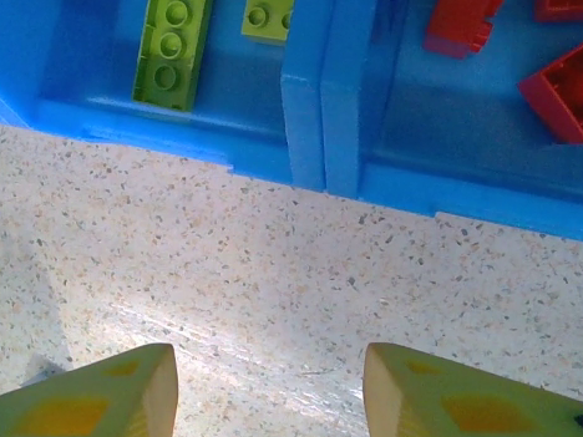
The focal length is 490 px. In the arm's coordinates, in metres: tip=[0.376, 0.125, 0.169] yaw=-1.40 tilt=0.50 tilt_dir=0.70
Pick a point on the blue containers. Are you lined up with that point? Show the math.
Blue containers: at (341, 132)
Spot straight below the gripper: (351, 245)
Error right in the picture ≈ 0.006 m (measured parallel to the ground, though from here the point appears left of the landing spot)
Error up in the picture ≈ 0.049 m
Picture right, in the arm's axes = (cos(yaw), sin(yaw)) = (cos(-1.40), sin(-1.40)) = (0.170, -0.985)
Picture up, in the arm's axes = (-sin(yaw), cos(yaw)) = (0.985, 0.170)
Move = error right * picture right + error up * picture up = 0.006 * (0.170, -0.985) + 0.049 * (0.985, 0.170) = (0.049, 0.002) m
New position = tip + move = (0.376, 0.125) + (0.049, 0.002) = (0.425, 0.127) m
Distance to move = sqrt(0.049^2 + 0.002^2) = 0.049 m
Lined up (within 0.02 m)? 0.049 >= 0.02, so no
